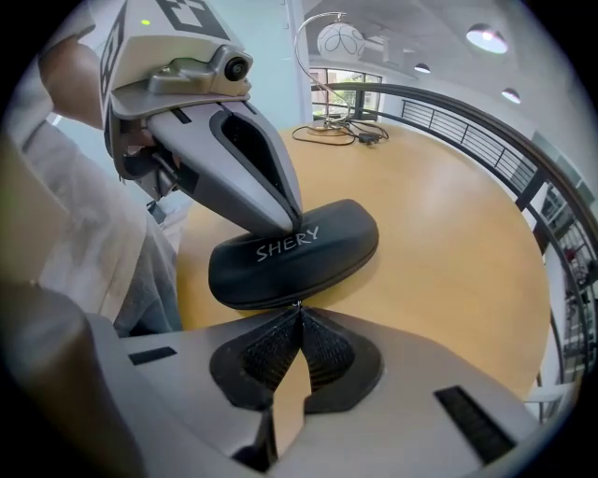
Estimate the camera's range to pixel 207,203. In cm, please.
~7.0cm
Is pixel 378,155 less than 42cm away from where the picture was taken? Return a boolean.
true
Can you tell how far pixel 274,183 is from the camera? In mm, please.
~92mm
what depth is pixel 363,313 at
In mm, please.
~115mm
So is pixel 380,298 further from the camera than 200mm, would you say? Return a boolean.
false
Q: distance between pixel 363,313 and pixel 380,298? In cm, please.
~2.3cm
